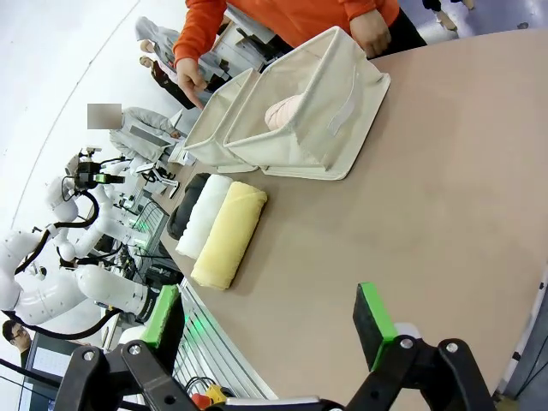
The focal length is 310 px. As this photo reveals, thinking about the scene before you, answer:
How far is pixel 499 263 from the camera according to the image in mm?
237

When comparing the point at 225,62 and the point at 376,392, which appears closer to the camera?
the point at 376,392

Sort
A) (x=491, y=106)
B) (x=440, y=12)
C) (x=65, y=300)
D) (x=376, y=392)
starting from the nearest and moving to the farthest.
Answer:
(x=376, y=392)
(x=491, y=106)
(x=65, y=300)
(x=440, y=12)

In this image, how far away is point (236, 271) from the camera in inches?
23.32

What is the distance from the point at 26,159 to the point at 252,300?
17.399 feet

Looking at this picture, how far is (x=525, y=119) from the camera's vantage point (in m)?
0.26

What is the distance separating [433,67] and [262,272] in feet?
1.46

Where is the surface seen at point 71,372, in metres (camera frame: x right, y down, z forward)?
(-0.068, 0.053, 0.078)

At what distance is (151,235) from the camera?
2.07 m

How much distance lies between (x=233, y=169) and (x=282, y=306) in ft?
1.55

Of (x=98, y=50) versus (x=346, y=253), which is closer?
(x=346, y=253)

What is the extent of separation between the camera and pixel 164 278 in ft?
7.12

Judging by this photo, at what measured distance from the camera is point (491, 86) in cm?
31.1

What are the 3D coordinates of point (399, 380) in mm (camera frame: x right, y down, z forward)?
(39, 52, 81)

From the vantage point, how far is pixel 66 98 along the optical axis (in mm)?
4080

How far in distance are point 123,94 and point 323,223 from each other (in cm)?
531.5

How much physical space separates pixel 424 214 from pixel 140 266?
2.01m

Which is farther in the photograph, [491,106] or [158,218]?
[158,218]

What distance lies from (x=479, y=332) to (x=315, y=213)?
0.31 m

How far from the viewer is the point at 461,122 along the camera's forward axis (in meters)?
0.33

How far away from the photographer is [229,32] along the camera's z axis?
143.97 inches

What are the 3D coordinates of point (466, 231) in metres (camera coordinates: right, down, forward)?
(0.197, 0.020, 0.279)

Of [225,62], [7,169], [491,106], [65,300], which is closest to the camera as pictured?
[491,106]
